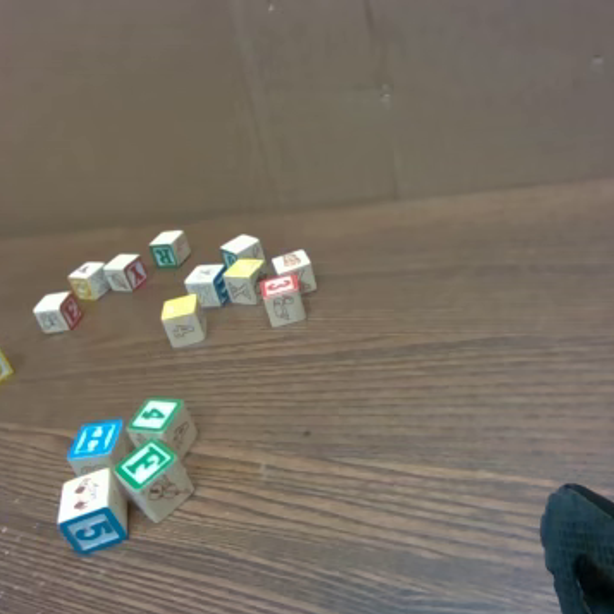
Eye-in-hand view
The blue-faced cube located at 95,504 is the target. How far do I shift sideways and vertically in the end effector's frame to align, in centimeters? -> 10.3 cm left and 15.6 cm down.
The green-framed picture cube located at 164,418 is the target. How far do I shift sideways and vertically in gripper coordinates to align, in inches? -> 2.9 in left and 5.5 in down.
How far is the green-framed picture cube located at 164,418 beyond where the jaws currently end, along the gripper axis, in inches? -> 8.7 in.
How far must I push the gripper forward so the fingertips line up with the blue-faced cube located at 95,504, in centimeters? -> 16.2 cm.
